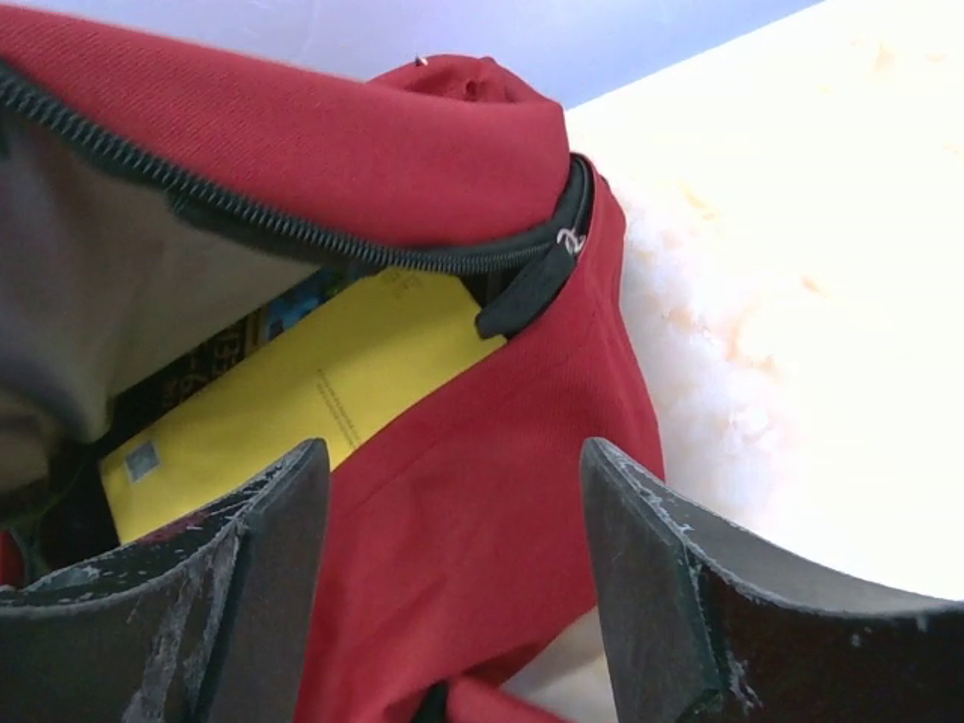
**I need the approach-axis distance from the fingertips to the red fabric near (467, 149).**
0.079 m

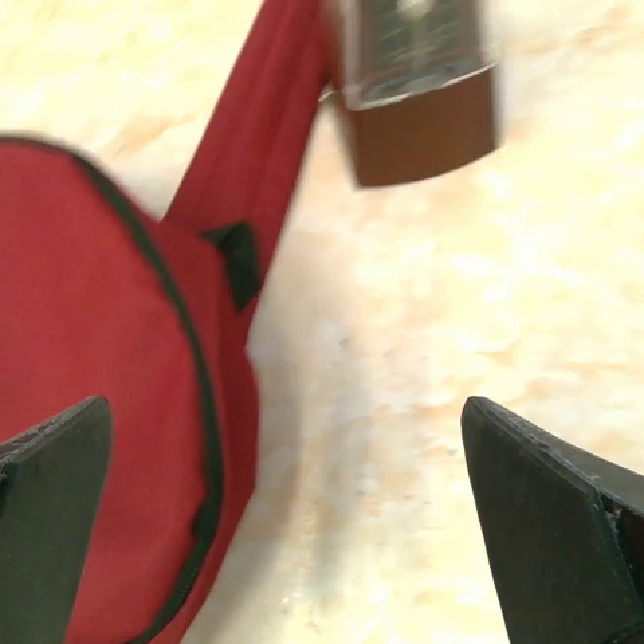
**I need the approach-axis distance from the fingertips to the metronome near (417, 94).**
0.211 m

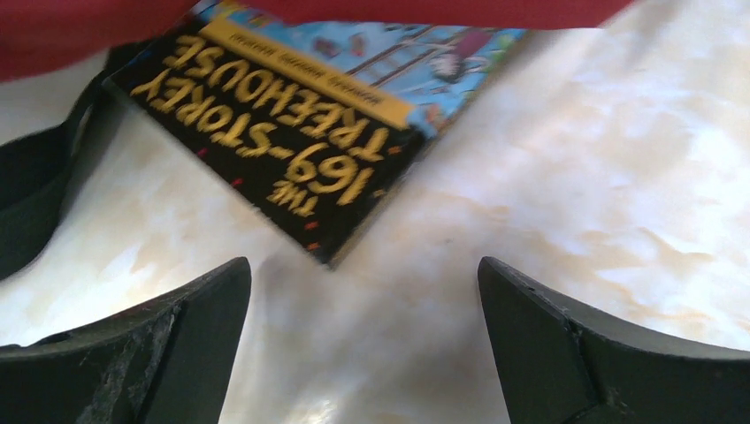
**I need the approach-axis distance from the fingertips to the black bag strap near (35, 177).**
0.040 m

